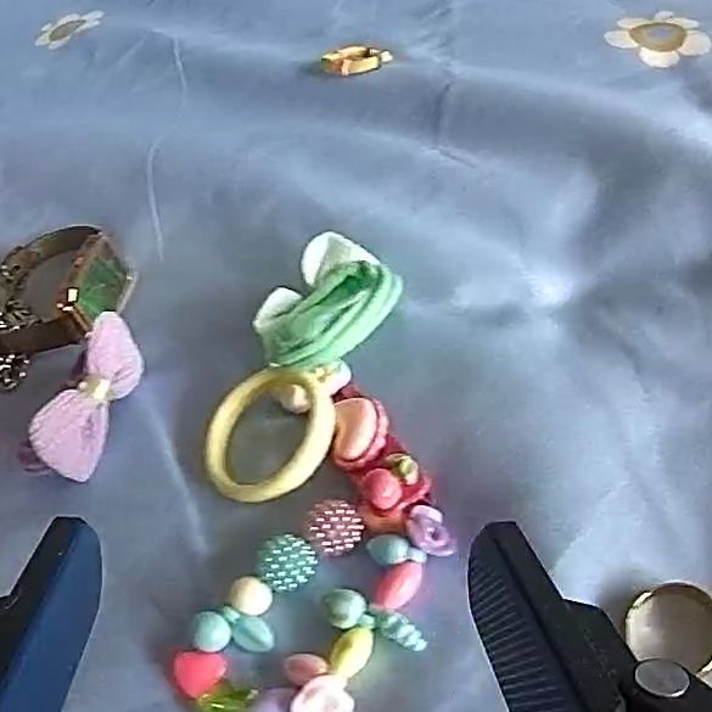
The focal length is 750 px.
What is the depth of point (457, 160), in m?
0.242
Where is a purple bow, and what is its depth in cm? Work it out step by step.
Location: (69, 429)
Edge pixels: (50, 469), (125, 322)
Size in the image = √((125 - 50)² + (469 - 322)²) = 165 px
True size ≈ 4.9 cm
Depth = focal length · true size / size in the image = 750 · 4.9 / 165 = 22.3 cm
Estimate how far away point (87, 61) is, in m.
0.385
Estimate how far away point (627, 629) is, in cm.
13.6
